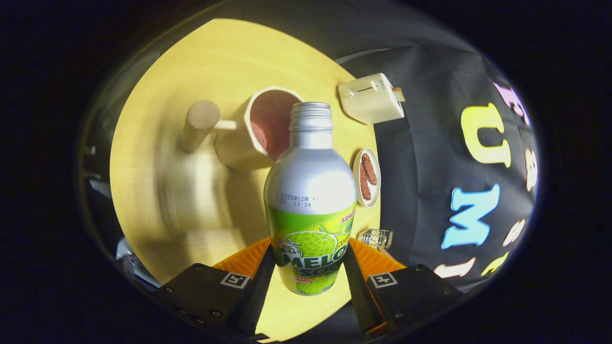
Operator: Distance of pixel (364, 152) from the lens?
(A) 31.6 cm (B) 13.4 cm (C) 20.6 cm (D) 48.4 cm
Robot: D
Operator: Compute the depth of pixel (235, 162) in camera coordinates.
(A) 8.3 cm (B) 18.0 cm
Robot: B
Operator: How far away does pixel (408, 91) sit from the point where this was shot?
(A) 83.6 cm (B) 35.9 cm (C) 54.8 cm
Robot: C
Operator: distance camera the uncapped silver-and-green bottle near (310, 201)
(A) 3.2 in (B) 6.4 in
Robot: A
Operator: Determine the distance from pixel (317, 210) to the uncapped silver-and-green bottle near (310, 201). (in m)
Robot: 0.007 m
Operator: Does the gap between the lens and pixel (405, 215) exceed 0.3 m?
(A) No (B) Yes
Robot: B
